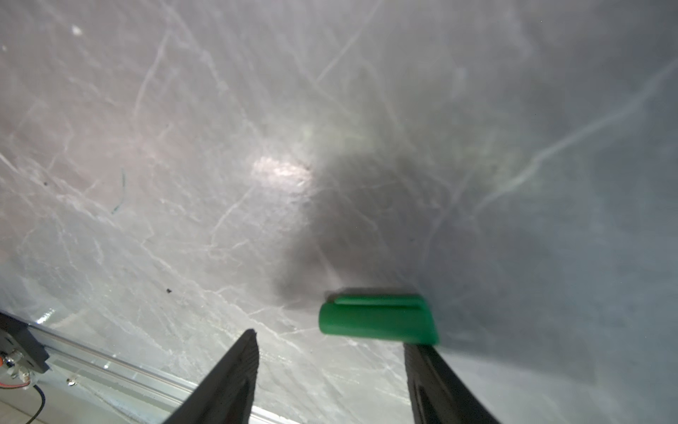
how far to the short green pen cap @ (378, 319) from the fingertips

approx. 22 millimetres

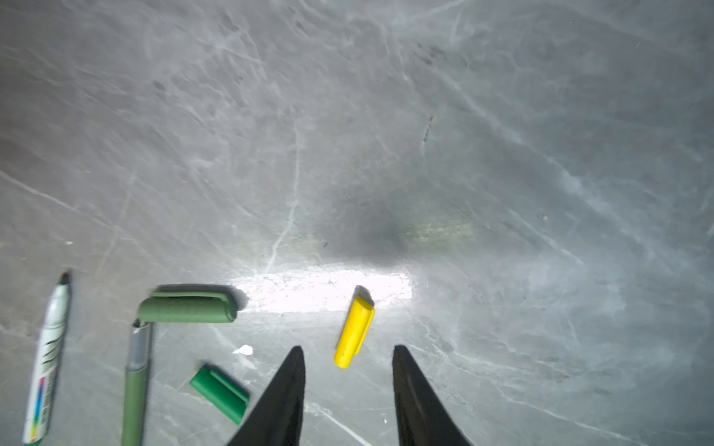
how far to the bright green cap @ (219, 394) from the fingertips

approx. 123 millimetres

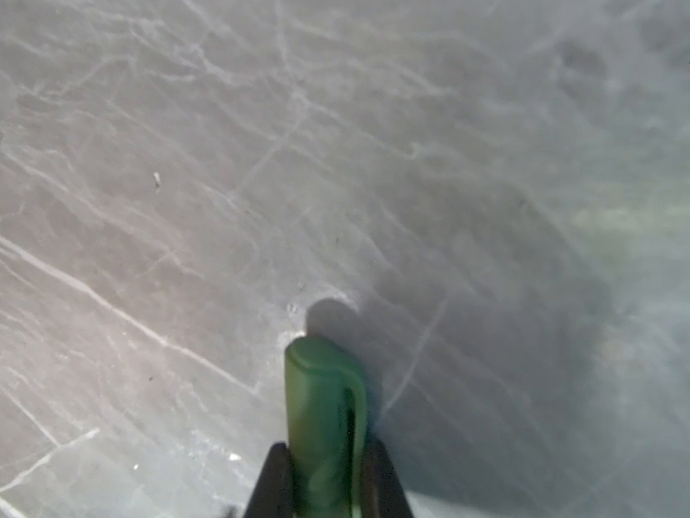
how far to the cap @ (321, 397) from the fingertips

approx. 24 millimetres

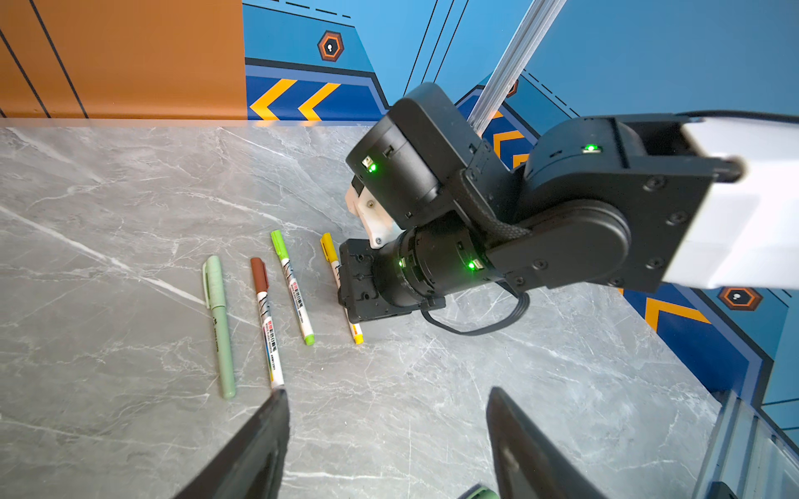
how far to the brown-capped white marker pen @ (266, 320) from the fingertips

approx. 226 millimetres

